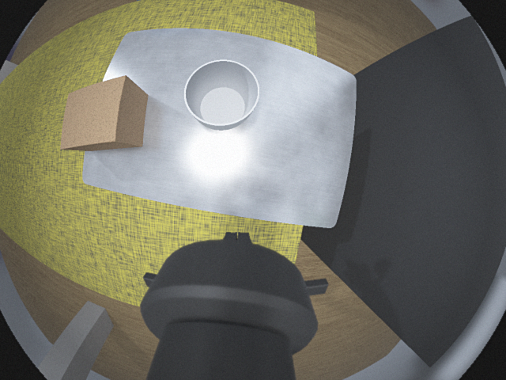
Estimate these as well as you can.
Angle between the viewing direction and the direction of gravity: 12 degrees
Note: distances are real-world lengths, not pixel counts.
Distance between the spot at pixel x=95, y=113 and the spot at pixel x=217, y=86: 22 centimeters
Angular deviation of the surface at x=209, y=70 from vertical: 3 degrees
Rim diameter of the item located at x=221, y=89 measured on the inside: 10 centimeters
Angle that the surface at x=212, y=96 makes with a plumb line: 89 degrees
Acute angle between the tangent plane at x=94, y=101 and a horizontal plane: 0 degrees
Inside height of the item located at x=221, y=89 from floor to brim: 8 centimeters
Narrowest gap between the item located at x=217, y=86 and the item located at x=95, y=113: 10 centimeters
